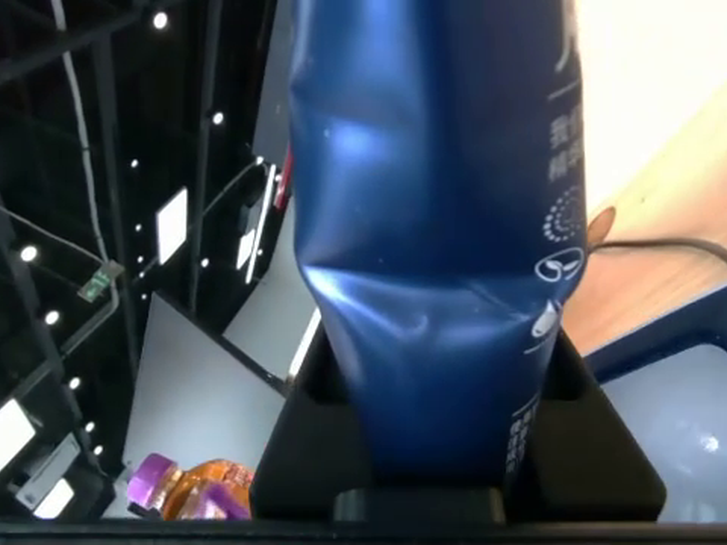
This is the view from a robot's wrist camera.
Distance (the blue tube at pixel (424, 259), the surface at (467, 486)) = 0.033 m
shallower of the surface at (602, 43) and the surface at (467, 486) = the surface at (467, 486)
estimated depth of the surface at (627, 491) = 0.065 m
